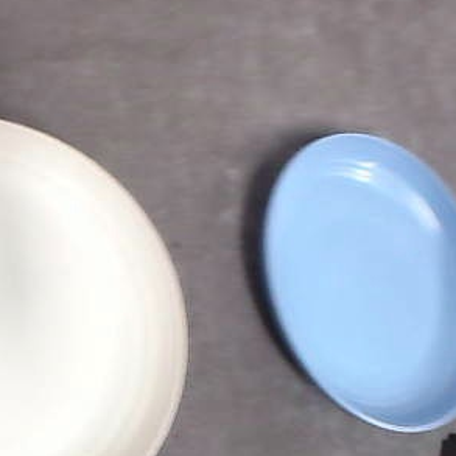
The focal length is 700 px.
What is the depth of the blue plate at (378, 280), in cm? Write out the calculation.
Physical size ≈ 20.0 cm
Edges: (337, 135), (421, 430)
Apparent size = √((421 − 337)² + (430 − 135)²) = 307 px
Distance = focal length × physical size ÷ apparent size = 700 × 20.0 ÷ 307 = 45.6 cm
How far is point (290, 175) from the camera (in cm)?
44.8
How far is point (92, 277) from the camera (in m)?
0.38
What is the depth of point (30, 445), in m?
0.34
